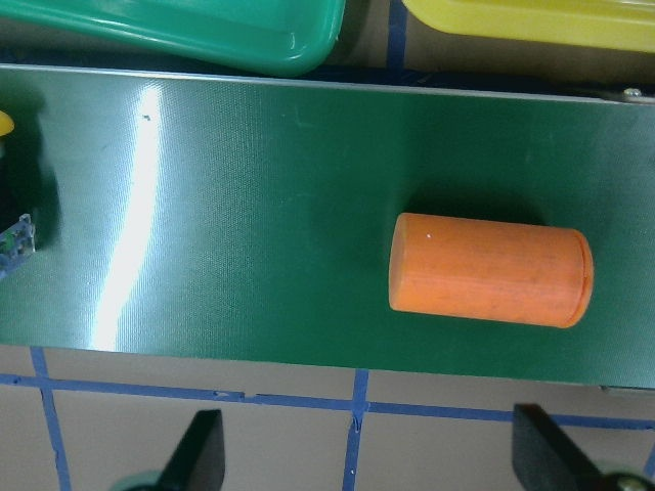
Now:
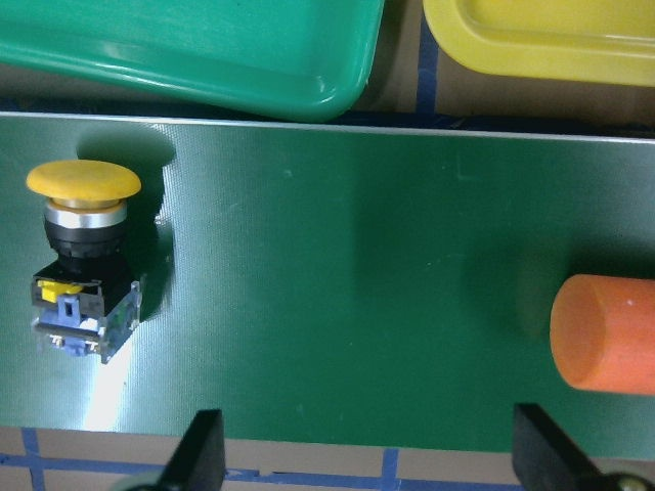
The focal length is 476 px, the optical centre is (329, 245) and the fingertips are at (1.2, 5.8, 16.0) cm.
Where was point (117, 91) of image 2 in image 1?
[106, 44]
